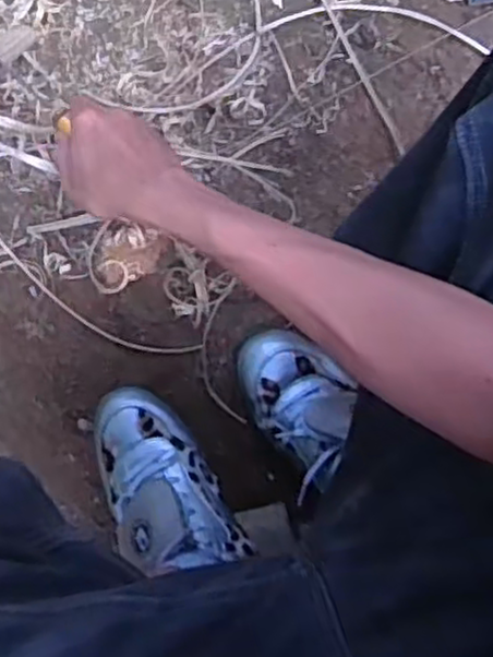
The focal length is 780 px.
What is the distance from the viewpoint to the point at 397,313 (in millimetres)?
436

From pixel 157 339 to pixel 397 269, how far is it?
0.365m

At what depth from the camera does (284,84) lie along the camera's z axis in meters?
0.753

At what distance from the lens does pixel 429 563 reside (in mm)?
494

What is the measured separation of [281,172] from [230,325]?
15.8cm

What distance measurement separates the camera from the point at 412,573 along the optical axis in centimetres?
49.5

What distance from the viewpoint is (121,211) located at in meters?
0.505

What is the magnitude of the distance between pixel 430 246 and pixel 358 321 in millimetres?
74

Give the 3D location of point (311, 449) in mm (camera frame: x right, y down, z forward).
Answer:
(51, 96, 710)

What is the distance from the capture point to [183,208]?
484 millimetres

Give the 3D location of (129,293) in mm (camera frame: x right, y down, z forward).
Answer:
(-114, -36, 754)

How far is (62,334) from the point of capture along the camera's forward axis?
0.758 meters

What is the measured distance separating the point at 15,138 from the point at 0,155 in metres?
0.030

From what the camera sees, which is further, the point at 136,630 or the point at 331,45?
the point at 331,45

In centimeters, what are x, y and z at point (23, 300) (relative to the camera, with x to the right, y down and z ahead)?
(-21.8, -2.7, 74.7)

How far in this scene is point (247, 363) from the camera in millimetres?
758

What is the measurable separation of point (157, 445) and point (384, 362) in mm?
336

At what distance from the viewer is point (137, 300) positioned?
2.480 feet

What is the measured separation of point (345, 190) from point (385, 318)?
1.225 ft
